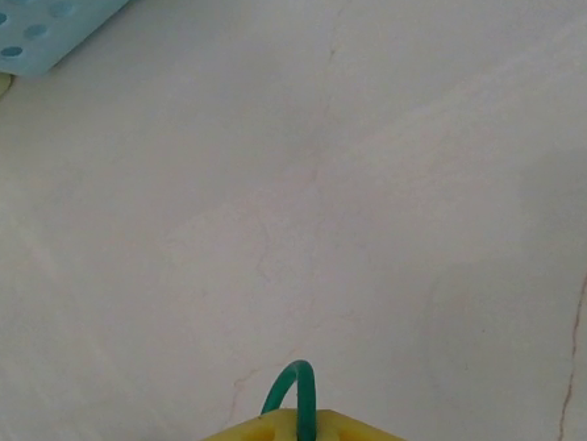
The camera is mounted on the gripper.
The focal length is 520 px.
1. Is the spot at (258,96) in excess of 10 centimetres from the lens? Answer yes or no.
Yes
2. The spot at (287,58) and the spot at (450,125): which is further from the camera? Reply in plain English.
Of the spot at (287,58) and the spot at (450,125), the one sitting further away is the spot at (287,58).
3. depth of the spot at (184,308) relative to the spot at (370,310), how much more
Round it. Reply in plain English.
Along the optical axis, the spot at (184,308) is offset behind the spot at (370,310) by 3 centimetres.
4. Range to the spot at (416,45)? Round it. Reply in plain English.
The camera is separated from the spot at (416,45) by 15 centimetres.
5. How far do you reckon the spot at (416,45) is from the spot at (287,58)? Round it. Reply in plain English.
From the spot at (416,45) to the spot at (287,58) it is 4 centimetres.
6. what depth is the spot at (582,133) at
Round it. Reply in plain English.
From the lens, the spot at (582,133) is about 13 centimetres away.
